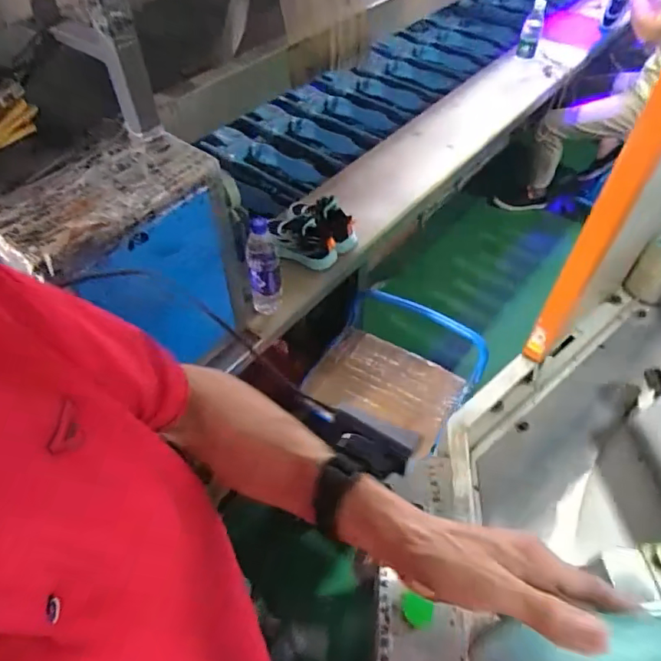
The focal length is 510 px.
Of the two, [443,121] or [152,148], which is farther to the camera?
[443,121]

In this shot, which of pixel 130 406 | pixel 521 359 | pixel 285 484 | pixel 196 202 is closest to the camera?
pixel 130 406

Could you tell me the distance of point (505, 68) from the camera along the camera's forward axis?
5.842 feet

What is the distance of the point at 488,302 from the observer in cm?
210.8

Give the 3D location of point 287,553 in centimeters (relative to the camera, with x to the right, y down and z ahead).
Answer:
(-12.7, 66.5, 153.2)

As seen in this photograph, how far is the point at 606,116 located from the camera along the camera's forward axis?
6.488 feet

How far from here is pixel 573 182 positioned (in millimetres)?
2331

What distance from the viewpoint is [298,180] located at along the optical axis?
5.242ft

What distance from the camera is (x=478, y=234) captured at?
7.431 ft

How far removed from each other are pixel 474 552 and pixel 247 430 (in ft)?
0.612

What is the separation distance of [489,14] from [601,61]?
1.825ft

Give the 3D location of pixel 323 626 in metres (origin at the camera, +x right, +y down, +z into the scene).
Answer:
(-0.020, 0.810, 1.406)

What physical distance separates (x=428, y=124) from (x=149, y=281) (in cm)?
104.9

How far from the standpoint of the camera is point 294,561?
151.6cm

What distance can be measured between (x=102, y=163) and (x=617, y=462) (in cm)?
98.4

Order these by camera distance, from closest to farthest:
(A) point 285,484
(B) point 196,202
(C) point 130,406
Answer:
1. (C) point 130,406
2. (A) point 285,484
3. (B) point 196,202

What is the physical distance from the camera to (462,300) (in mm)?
2117

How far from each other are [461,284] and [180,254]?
1.532m

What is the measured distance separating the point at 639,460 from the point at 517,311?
122.1cm

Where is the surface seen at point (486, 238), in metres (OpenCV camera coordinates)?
(0.686, -0.403, 2.256)

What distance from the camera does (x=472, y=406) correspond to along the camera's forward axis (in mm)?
821

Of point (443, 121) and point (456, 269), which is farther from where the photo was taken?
point (456, 269)

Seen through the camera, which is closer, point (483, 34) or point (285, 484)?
point (285, 484)
